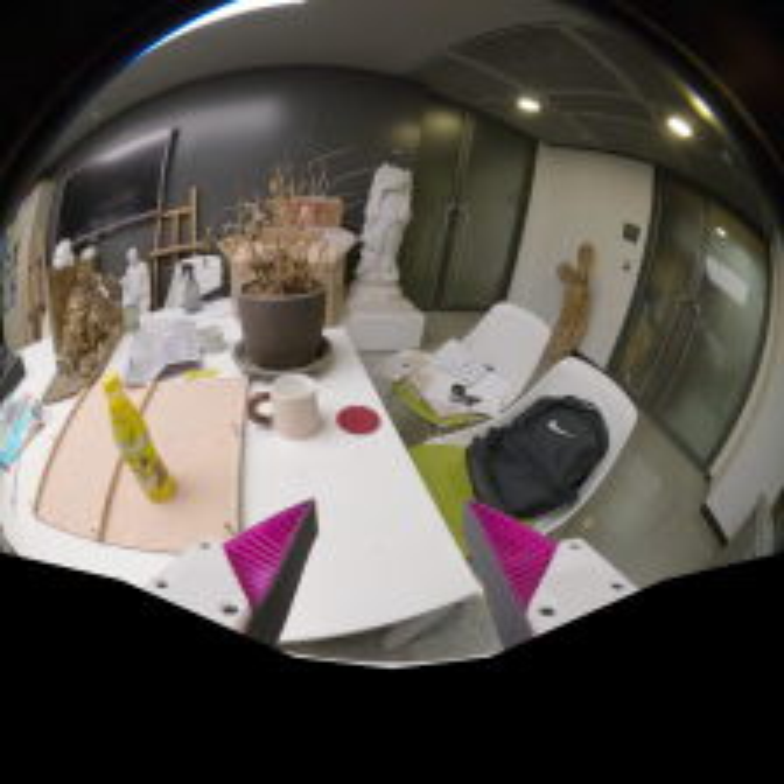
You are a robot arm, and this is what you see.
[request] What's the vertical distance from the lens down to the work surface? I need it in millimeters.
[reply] 411 mm.
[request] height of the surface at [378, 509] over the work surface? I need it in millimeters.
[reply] 0 mm.
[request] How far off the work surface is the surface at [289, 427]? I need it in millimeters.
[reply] 29 mm.
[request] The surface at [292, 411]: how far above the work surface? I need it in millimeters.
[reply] 64 mm.
